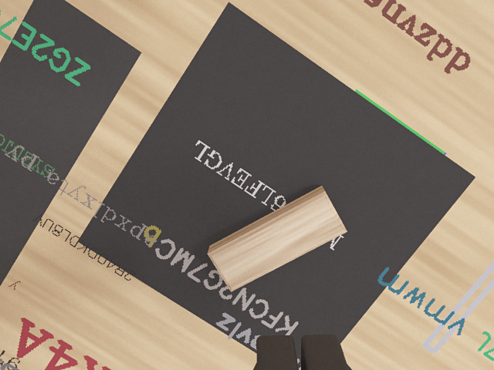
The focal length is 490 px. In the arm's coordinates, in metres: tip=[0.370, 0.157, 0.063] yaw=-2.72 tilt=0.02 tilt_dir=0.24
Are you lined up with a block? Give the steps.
Block: at (276, 239)
Spot straight below the gripper: (283, 256)
Gap right in the image ≈ -0.003 m
Gap up in the image ≈ 0.008 m
Image right, in the arm's axes = (cos(yaw), sin(yaw)) = (cos(-2.72), sin(-2.72)) = (-0.912, -0.409)
Image up, in the arm's axes = (-sin(yaw), cos(yaw)) = (0.409, -0.912)
Move = gap right × image right + gap up × image up = -0.003 × (-0.912, -0.409) + 0.008 × (0.409, -0.912) = (0.006, -0.006) m
Goal = tip + move = (0.370, 0.157) + (0.006, -0.006) = (0.376, 0.151) m
Distance to move = √(0.006² + (-0.006)²) = 0.008 m
Lined up (within 0.02 m)? 0.008 < 0.02, so yes
